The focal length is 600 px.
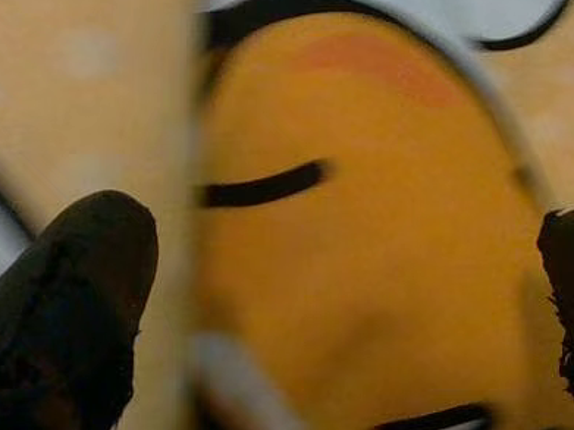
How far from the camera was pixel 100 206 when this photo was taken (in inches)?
3.70

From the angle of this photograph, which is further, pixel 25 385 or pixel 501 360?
pixel 501 360

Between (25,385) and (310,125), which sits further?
(310,125)

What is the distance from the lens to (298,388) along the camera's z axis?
5.59 inches

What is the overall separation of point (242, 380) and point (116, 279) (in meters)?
0.068

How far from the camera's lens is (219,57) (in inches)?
5.48

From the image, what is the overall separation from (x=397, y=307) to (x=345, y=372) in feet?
0.063

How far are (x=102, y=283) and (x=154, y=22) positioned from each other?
0.075 m

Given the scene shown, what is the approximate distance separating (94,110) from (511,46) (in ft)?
0.532

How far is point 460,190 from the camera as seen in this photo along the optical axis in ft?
0.454

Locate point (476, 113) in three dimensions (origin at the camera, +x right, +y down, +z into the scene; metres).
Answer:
(0.048, -0.025, 0.146)

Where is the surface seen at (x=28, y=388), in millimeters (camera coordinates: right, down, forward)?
(-27, 18, 63)

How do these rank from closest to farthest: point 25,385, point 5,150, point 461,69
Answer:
point 25,385
point 5,150
point 461,69

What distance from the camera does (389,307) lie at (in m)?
0.135

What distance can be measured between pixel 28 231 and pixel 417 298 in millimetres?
84

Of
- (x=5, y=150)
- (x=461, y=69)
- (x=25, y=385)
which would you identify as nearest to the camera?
(x=25, y=385)

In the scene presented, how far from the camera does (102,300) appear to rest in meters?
0.078

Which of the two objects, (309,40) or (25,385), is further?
(309,40)

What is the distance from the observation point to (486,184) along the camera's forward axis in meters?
0.139

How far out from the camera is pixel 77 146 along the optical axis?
0.409ft

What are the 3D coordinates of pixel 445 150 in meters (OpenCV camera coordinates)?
(0.038, -0.016, 0.141)

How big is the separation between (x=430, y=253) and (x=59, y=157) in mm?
83

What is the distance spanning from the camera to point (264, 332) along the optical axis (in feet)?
0.462
